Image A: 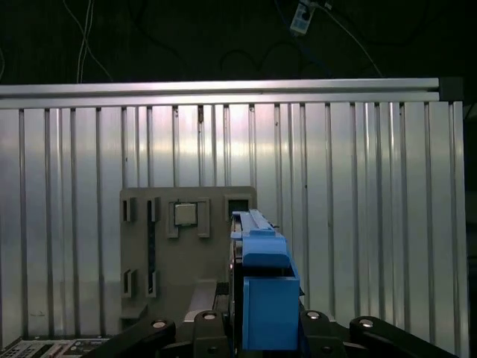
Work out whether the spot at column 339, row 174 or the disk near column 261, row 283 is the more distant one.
The spot at column 339, row 174.

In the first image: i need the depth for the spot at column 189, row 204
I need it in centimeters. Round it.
44 cm.

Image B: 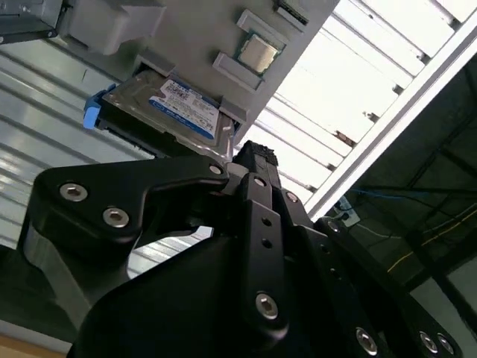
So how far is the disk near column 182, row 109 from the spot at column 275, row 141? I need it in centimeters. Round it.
15 cm.

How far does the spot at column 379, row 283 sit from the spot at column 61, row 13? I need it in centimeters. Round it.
37 cm.

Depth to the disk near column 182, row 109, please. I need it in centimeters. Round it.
26 cm.

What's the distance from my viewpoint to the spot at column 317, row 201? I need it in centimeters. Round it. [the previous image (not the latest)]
46 cm.

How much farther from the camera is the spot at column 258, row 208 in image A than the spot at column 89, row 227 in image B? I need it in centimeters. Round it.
39 cm.

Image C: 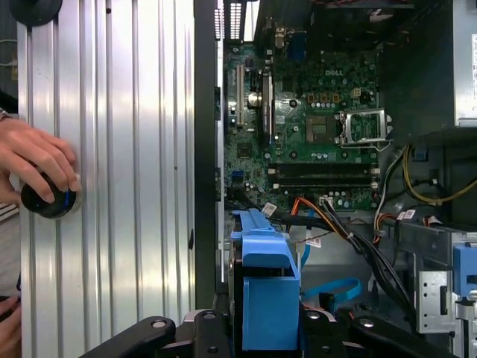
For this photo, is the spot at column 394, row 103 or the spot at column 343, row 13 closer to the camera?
The spot at column 343, row 13.

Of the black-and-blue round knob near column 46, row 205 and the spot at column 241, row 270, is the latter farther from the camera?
No.

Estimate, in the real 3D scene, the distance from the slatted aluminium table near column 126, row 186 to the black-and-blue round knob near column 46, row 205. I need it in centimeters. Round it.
11 cm.

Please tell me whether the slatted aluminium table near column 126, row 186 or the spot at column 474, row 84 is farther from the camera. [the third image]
The slatted aluminium table near column 126, row 186.

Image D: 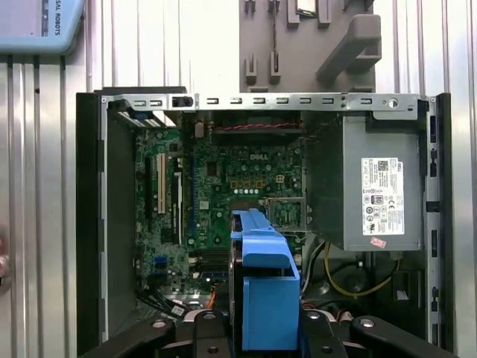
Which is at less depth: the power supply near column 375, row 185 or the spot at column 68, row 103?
The power supply near column 375, row 185.

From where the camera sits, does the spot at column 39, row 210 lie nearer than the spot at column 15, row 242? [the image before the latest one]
Yes.

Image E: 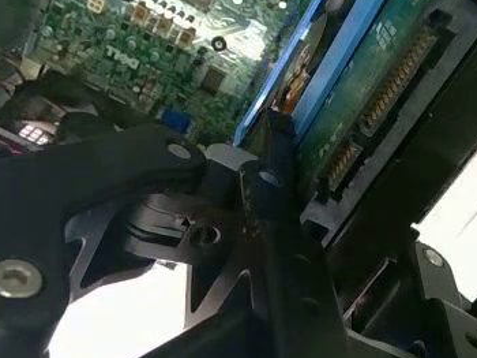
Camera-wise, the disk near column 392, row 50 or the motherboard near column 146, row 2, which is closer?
The disk.

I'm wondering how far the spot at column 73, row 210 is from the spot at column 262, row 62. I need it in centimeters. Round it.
35 cm.

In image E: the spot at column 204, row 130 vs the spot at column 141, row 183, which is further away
The spot at column 204, row 130.

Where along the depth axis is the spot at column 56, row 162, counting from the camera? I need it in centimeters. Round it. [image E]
9 cm.

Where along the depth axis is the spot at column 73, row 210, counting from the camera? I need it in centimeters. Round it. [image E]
9 cm.

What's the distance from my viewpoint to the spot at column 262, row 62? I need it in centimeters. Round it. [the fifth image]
42 cm.

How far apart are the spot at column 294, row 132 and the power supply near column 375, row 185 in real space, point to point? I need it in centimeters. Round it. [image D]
10 cm.

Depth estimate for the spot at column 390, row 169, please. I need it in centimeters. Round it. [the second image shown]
130 cm.

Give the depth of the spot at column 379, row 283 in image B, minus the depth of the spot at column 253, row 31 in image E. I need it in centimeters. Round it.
-31 cm.

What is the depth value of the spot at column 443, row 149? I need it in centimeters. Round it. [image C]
44 cm.

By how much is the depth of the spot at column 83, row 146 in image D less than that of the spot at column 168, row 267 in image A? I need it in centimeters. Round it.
17 cm.

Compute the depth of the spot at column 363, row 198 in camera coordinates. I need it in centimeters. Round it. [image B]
137 cm.

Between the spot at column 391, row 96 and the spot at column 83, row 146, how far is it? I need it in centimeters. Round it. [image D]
30 cm.

